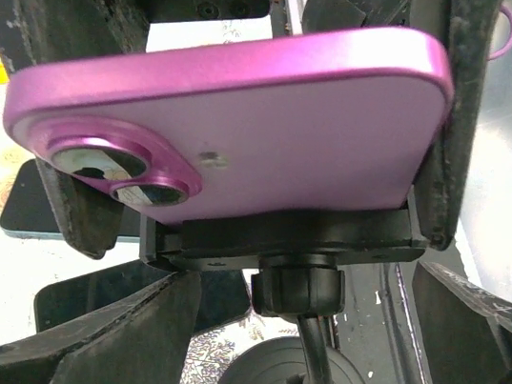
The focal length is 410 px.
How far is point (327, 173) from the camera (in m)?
0.087
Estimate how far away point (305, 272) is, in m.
0.115
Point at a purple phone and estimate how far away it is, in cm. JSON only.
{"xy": [235, 130], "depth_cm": 6.7}
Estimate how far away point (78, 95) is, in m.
0.056
